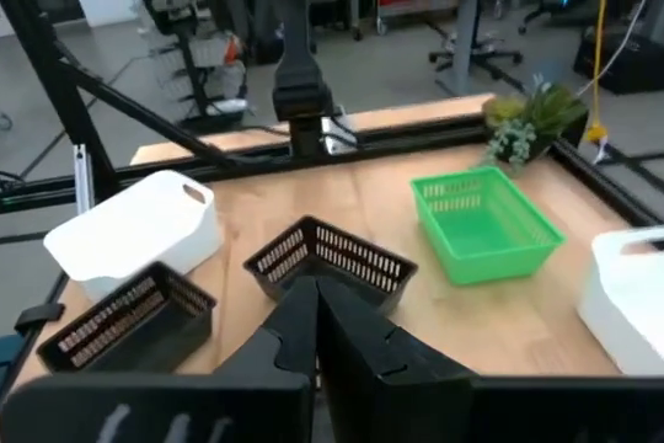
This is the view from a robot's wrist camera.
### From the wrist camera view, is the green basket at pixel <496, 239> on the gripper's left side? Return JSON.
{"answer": false}

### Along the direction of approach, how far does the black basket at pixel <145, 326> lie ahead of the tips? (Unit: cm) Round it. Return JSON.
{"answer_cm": 29}

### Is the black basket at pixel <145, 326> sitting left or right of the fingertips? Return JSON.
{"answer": "left"}

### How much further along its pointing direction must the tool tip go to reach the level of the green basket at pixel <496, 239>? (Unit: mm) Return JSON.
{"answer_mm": 339}

